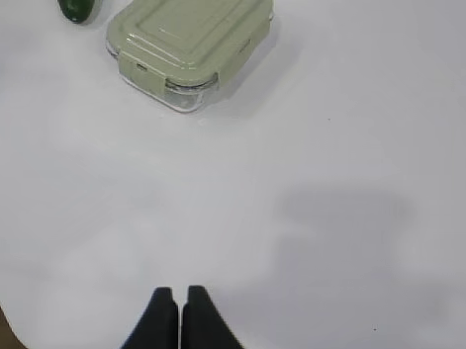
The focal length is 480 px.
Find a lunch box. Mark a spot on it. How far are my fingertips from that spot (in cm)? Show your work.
Where the fingertips would meet: pixel (178, 320), depth: about 12.1 cm
Lunch box: pixel (191, 42), depth: about 38.2 cm
Forward = object depth - fingertip depth = 38.2 - 12.1 = 26.1 cm
Right of the fingertips: about 0.8 cm
Down from the fingertips: about -16.4 cm
Distance = sqrt(forward^2 + right^2 + down^2) = sqrt(26.1^2 + 0.8^2 + (-16.4)^2) = 30.8 cm
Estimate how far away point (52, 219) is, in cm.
36.5
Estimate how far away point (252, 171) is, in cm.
39.7
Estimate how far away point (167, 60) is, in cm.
37.5
